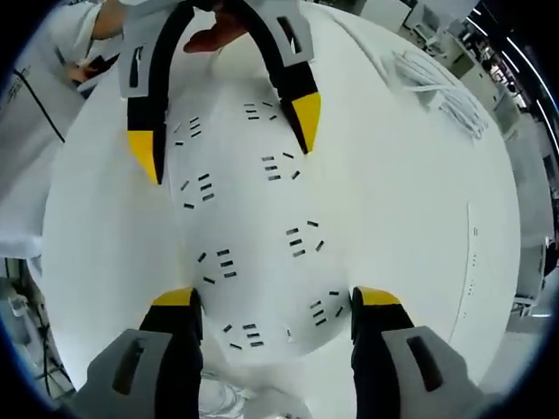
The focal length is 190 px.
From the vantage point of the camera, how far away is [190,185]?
0.105 metres

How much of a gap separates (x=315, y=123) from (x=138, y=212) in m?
0.151

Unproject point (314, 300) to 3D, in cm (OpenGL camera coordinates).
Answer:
(2.0, -5.1, -9.6)

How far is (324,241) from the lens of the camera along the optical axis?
107 mm

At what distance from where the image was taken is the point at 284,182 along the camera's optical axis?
10.8 centimetres

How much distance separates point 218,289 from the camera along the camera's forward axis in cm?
9.3

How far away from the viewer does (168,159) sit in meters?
0.115

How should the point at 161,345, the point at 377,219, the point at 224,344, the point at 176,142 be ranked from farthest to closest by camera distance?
the point at 377,219, the point at 176,142, the point at 224,344, the point at 161,345

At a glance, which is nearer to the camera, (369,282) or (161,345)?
(161,345)

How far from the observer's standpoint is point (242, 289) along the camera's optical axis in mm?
92

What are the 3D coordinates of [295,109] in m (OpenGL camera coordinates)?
(0.011, 0.065, -0.111)

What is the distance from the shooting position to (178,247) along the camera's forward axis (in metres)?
0.123

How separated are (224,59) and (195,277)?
0.725 ft

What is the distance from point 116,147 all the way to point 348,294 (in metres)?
0.236

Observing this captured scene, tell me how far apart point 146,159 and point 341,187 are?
148mm

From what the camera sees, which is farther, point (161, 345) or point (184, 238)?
point (184, 238)

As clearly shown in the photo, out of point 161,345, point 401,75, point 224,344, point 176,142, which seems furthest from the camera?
point 401,75

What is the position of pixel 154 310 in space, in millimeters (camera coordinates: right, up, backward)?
(-56, -46, -63)

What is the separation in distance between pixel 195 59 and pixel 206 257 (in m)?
0.224

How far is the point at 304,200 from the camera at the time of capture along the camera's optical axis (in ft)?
0.358

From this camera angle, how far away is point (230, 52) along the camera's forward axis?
0.539 feet

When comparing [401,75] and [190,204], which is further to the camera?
[401,75]

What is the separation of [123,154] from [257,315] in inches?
7.01
